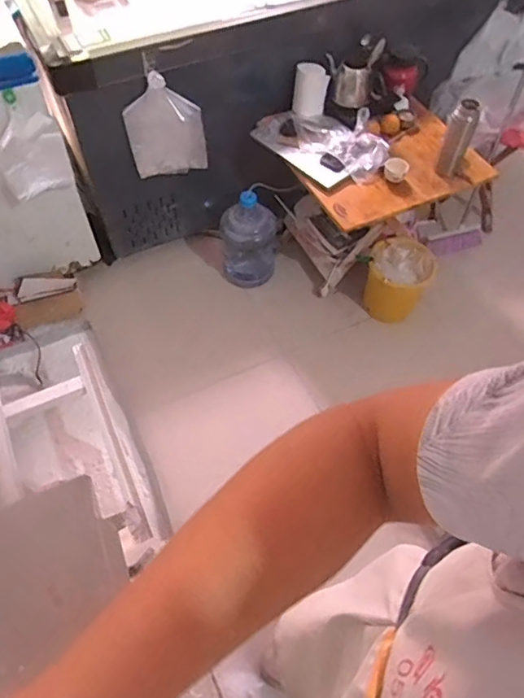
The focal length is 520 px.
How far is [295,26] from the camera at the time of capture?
5.509 ft

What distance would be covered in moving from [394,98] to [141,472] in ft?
5.362

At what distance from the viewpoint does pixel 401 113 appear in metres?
1.951

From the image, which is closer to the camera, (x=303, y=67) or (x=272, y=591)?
(x=272, y=591)

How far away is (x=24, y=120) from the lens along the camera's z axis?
149.5 centimetres

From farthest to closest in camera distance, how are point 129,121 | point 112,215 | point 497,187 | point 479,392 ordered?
point 497,187, point 112,215, point 129,121, point 479,392

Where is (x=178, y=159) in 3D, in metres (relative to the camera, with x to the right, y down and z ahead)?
(-0.290, -0.662, 1.798)

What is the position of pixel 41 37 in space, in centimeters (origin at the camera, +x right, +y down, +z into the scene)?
(-65.4, -92.2, 152.9)

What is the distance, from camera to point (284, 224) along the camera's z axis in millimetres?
2257

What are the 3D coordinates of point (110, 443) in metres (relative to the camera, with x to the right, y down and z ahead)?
(-0.404, 0.253, 1.375)

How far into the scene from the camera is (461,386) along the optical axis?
272 mm

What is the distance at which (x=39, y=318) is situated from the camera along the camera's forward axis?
6.631ft

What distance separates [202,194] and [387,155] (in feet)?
2.573

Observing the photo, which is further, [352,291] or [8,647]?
[352,291]

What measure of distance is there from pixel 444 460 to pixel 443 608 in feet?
0.648

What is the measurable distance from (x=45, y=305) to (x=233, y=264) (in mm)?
756

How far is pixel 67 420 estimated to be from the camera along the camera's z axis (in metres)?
1.786

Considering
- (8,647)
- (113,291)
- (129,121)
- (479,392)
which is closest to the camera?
(479,392)

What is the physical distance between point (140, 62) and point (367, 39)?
2.522 ft

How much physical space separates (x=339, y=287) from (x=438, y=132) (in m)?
0.699

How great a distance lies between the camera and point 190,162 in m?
1.823

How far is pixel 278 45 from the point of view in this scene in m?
1.728

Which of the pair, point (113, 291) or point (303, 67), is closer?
point (303, 67)
